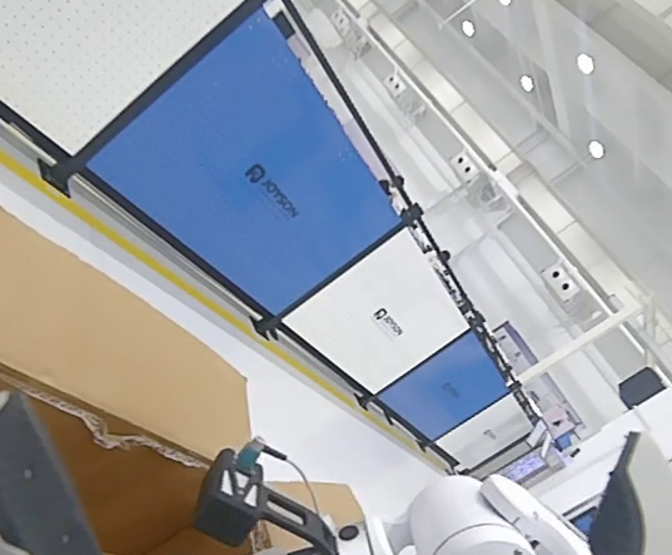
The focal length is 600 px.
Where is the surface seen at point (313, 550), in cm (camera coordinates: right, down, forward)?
(-1.5, 18.8, 38.9)

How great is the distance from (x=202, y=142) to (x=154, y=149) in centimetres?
20.0

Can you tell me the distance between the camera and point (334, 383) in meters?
3.98

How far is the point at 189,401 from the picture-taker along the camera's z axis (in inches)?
20.59

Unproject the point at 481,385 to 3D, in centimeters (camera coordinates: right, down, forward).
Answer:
(114.4, 83.3, 463.8)

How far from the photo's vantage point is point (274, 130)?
9.005ft

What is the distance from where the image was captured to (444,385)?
445.8cm

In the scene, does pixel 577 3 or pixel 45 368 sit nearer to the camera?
pixel 45 368

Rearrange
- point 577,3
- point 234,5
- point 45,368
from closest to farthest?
point 45,368 → point 234,5 → point 577,3

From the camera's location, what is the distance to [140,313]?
0.52 meters

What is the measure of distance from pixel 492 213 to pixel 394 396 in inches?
112.89

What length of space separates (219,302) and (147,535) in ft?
8.62

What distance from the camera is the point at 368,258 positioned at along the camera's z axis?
11.249 ft

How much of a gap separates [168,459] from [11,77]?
225.6 cm

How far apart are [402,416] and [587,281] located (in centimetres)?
288.5

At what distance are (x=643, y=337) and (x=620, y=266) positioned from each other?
0.77 m

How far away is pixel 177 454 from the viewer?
478 mm

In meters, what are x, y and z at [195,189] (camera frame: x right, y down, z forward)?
(-0.618, -0.381, 2.769)

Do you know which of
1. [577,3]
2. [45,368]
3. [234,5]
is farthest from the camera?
[577,3]

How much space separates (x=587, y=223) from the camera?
252.53 inches

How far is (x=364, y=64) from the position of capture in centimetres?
662.5

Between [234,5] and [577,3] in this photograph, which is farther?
[577,3]
